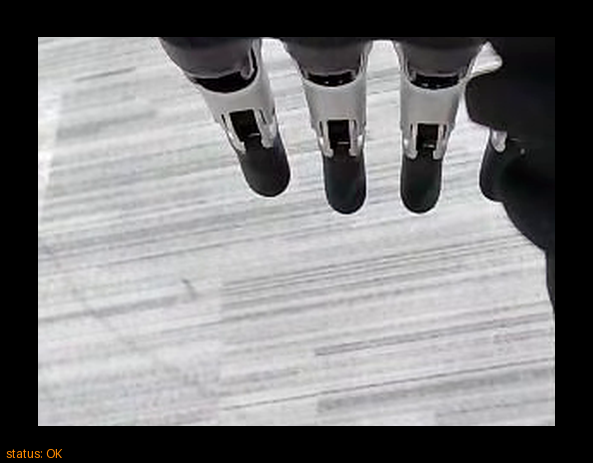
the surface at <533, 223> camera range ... 0.07 m
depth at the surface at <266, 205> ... 0.76 m
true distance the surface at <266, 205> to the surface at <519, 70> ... 0.69 m
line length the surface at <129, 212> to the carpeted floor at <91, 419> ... 0.31 m
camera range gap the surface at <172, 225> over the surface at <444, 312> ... 0.20 m
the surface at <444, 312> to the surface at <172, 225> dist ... 0.41 m
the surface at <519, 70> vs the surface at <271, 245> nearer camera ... the surface at <519, 70>
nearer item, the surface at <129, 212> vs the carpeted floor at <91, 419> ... the carpeted floor at <91, 419>
